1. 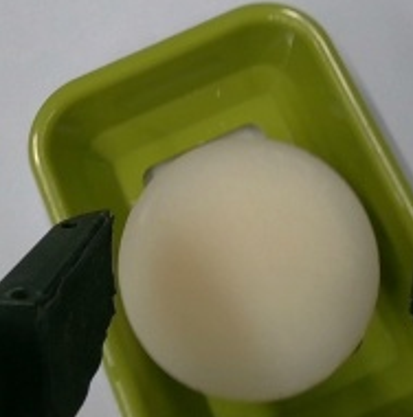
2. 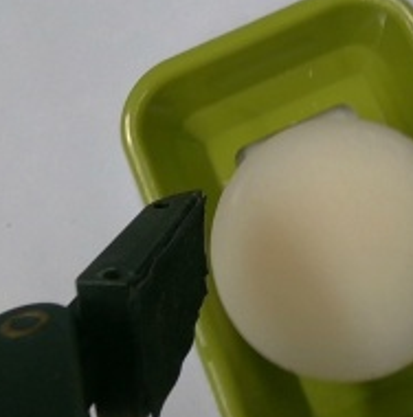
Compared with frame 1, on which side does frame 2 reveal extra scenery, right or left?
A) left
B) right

A

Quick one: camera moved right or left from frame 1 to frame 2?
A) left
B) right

A

